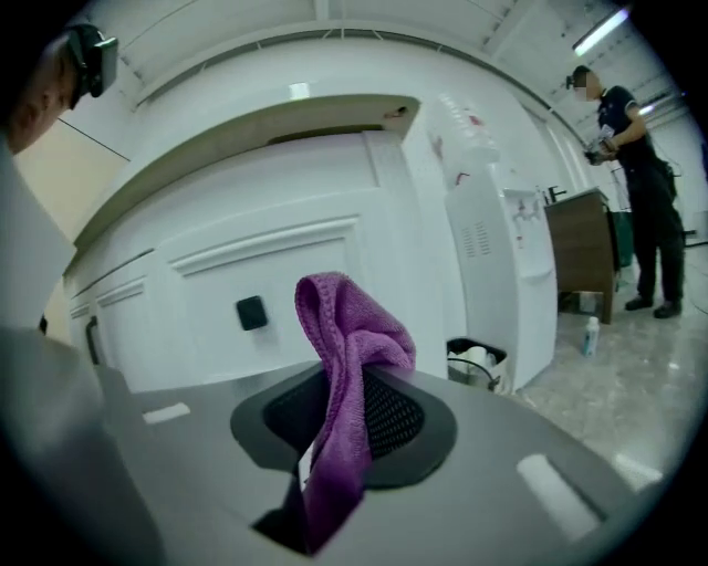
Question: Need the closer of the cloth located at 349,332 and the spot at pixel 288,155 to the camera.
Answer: the cloth located at 349,332

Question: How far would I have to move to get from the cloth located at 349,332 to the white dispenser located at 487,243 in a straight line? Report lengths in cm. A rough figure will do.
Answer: roughly 67 cm

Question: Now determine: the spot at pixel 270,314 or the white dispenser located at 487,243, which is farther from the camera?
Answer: the white dispenser located at 487,243

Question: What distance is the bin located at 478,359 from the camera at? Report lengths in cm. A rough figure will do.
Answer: roughly 45 cm

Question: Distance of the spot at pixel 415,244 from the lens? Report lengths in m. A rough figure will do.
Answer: roughly 0.18 m

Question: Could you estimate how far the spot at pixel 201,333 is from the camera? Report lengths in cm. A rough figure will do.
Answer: roughly 15 cm

